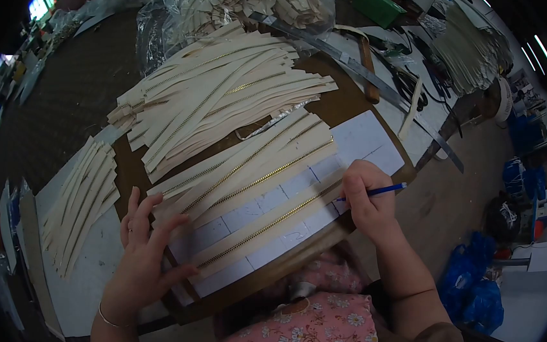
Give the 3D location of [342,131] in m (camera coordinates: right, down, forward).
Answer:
(0.106, -0.062, 0.290)

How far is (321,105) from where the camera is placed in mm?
301

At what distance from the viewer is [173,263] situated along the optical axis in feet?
0.71

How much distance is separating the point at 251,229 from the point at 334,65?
33.9 centimetres

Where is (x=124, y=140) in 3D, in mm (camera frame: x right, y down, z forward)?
(-241, -53, 252)

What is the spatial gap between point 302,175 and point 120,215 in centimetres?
28.0

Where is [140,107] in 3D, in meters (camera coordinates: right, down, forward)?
(-0.205, -0.102, 0.245)

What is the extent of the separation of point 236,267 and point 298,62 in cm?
34.3

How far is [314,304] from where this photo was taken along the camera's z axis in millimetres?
221

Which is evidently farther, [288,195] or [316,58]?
[316,58]

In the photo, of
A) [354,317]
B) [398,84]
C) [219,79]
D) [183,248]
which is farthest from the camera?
[398,84]

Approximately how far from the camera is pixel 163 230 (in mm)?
192

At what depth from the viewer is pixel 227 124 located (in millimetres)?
266

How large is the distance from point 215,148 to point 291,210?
0.13 m

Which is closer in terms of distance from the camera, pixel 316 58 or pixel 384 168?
pixel 384 168

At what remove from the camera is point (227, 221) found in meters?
0.24

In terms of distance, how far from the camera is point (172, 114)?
25.7 cm

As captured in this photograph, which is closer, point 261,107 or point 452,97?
point 261,107

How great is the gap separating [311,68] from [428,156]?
0.993 ft

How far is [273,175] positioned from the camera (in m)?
0.26

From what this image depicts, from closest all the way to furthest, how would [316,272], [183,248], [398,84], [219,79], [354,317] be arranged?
[354,317] < [183,248] < [219,79] < [316,272] < [398,84]

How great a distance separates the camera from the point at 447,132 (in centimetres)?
35.7

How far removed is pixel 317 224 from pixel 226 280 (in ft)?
0.47
